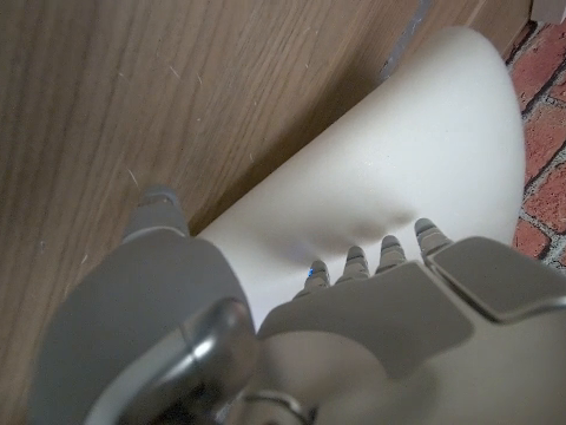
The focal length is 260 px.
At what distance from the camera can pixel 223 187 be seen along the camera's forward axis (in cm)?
22.3

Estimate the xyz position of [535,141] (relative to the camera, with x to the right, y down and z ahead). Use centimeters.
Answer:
(39.8, -10.3, 38.7)

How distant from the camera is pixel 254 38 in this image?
0.176m

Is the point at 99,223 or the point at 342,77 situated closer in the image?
the point at 99,223

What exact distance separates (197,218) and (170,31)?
0.121 m

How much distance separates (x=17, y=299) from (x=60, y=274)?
0.082 feet

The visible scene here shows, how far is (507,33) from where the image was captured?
386 mm

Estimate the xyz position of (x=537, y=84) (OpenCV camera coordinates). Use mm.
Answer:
(408, -188, 396)

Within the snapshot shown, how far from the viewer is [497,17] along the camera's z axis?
13.52 inches

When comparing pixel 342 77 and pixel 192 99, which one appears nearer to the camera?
pixel 192 99

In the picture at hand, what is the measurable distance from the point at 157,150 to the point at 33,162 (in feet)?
0.192

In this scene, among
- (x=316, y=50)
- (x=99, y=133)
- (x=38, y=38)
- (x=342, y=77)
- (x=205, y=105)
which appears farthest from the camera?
(x=342, y=77)

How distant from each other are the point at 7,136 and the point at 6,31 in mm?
43

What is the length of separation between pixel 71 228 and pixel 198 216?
8.0cm

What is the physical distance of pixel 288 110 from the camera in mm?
221

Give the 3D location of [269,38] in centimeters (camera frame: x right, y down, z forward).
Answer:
(-0.8, -10.8, 18.1)

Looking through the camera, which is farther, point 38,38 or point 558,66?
point 558,66

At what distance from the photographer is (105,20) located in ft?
0.440

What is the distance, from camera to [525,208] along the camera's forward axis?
382mm

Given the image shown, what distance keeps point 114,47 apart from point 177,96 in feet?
0.116

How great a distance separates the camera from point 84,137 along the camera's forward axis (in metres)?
0.153

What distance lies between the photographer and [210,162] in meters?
0.205

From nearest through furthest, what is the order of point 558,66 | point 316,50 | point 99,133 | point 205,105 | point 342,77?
point 99,133 < point 205,105 < point 316,50 < point 342,77 < point 558,66
